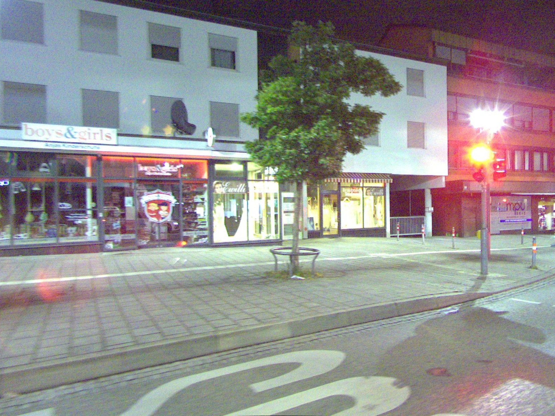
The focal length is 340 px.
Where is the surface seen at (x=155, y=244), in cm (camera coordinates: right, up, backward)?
(-414, -119, -1168)

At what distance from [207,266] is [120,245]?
4341 millimetres

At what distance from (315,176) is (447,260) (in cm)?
545

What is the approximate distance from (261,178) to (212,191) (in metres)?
1.91

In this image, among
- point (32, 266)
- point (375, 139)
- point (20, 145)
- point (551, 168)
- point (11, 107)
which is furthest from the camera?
point (551, 168)

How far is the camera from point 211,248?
11.4 m

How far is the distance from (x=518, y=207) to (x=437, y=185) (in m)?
10.6

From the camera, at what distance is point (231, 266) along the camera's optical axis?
8569mm

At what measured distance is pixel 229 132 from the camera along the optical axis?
15724 millimetres

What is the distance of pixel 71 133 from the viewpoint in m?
9.86

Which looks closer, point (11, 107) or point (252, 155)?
point (252, 155)

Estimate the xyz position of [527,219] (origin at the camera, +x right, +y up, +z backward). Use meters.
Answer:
(18.80, -0.80, -25.40)

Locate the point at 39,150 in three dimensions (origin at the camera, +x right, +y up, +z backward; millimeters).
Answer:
(-6978, 1620, -10143)

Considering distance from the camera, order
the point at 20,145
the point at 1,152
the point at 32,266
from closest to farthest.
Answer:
the point at 32,266 → the point at 20,145 → the point at 1,152

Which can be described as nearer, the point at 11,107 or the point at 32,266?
the point at 32,266

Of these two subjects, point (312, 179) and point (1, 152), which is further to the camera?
point (1, 152)

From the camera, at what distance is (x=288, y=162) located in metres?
7.17

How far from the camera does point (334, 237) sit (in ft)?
54.0

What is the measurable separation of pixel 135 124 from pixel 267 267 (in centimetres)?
925

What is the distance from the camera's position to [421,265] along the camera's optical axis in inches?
370

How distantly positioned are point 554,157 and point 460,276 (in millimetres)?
27250

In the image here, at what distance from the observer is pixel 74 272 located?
293 inches

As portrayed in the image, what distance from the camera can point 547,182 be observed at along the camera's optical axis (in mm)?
22430
